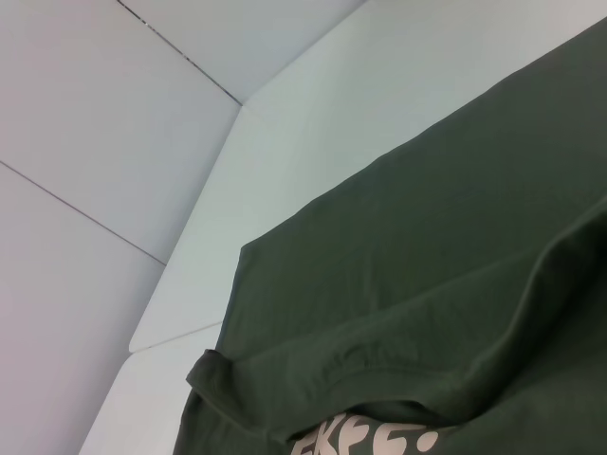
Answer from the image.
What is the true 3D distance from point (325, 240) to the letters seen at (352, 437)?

24.9 cm

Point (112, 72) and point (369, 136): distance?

57.8 cm

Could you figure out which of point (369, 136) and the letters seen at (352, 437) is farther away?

point (369, 136)

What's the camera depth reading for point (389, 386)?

41.1 cm

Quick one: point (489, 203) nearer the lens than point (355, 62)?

yes

